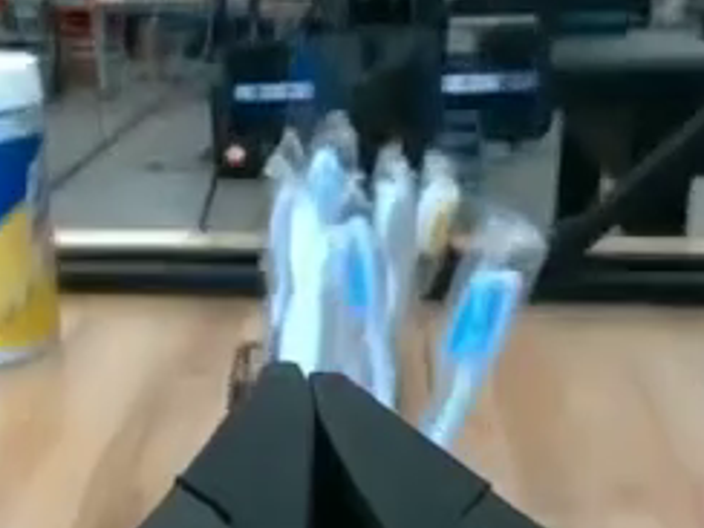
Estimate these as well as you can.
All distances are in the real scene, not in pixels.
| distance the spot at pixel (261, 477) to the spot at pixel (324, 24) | 50 cm |
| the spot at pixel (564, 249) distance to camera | 73 cm |
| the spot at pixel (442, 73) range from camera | 53 cm |
